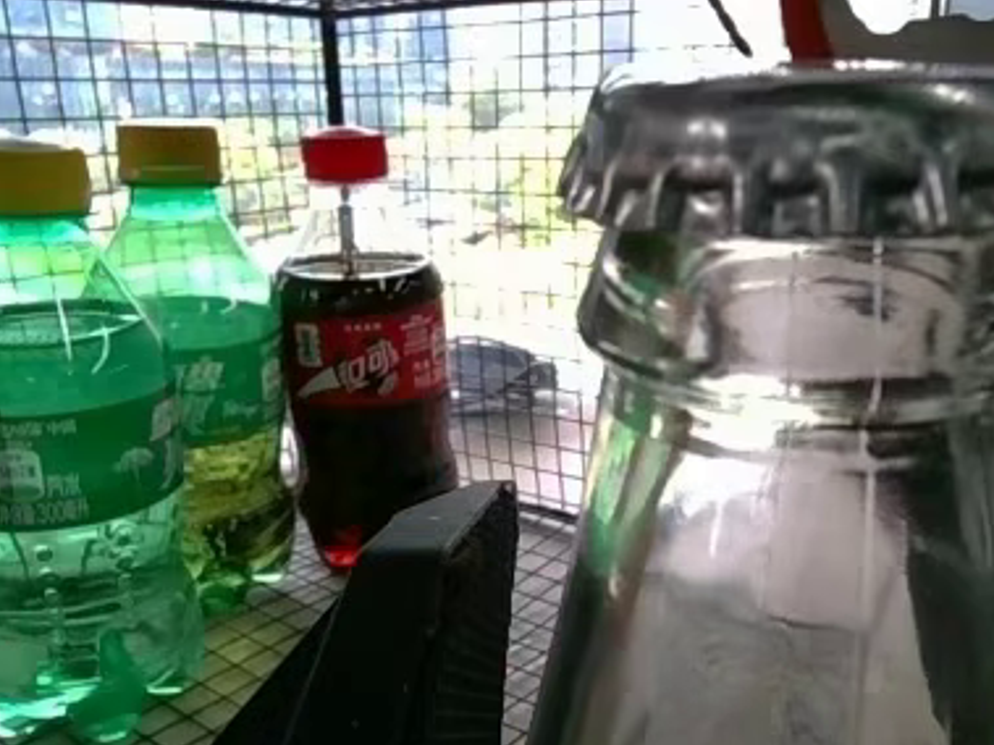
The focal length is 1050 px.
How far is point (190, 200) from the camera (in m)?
0.333
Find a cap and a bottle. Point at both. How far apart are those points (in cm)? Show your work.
Cap: at (6, 177), depth ≈ 26.3 cm
Bottle: at (43, 373), depth ≈ 26.0 cm
Gap across the image ≈ 5.2 cm
Depth gap = 26.3 − 26.0 = 0.3 cm
Straight-line distance = √(gap across the image² + depth gap²) = √(5.2² + 0.3²) = 5.2 cm
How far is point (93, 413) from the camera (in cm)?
26.5
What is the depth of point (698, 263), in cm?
7.1
